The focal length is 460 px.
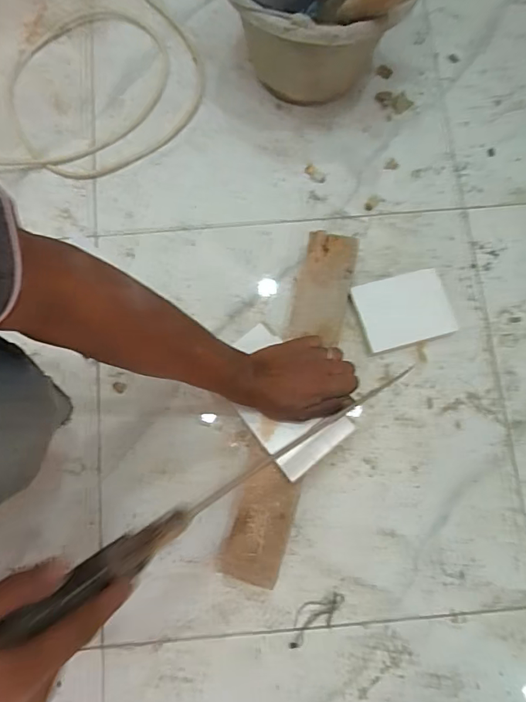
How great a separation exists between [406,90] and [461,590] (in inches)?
26.05

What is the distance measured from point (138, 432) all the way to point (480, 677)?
473 mm

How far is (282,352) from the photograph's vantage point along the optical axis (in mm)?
503

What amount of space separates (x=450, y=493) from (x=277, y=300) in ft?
1.03

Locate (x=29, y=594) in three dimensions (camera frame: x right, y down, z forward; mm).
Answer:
(-145, 150, 279)

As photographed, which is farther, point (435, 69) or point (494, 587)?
point (435, 69)

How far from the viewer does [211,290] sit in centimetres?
60.5

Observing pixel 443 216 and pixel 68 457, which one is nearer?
pixel 68 457

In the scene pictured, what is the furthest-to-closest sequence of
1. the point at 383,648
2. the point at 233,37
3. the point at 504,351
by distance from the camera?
the point at 233,37 → the point at 504,351 → the point at 383,648

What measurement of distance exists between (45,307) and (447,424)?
0.47 meters

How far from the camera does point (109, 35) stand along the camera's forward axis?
683 millimetres

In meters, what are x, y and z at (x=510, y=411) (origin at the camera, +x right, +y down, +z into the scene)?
(0.305, 0.075, 0.573)

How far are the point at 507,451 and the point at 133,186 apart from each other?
0.59 m

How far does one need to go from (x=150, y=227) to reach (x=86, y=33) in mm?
319

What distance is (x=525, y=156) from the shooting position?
0.65 meters

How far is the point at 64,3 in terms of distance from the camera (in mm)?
693

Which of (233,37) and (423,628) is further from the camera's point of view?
(233,37)

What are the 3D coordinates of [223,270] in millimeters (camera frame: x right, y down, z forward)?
(-53, -105, 612)

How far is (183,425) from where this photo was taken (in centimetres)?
56.5

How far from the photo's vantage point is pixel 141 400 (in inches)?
22.44

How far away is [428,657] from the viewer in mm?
504

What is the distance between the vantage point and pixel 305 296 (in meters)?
0.57

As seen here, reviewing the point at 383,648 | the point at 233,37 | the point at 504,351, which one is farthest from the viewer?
the point at 233,37
